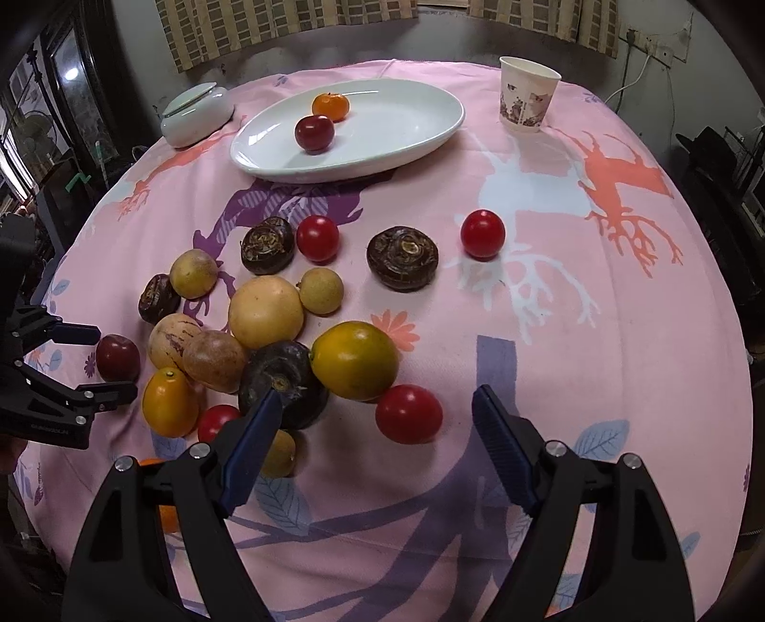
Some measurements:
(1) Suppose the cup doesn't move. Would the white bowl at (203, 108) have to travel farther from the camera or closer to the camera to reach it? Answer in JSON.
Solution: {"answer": "closer"}
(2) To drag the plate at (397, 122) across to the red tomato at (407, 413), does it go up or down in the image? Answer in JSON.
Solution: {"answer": "down"}
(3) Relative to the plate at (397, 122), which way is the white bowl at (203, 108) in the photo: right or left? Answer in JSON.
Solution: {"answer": "left"}
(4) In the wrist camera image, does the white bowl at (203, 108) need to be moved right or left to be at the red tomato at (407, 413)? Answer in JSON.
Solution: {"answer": "right"}
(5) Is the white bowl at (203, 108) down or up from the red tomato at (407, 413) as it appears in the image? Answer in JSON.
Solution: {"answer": "up"}
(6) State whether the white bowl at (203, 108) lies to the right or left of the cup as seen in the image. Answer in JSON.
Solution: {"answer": "left"}
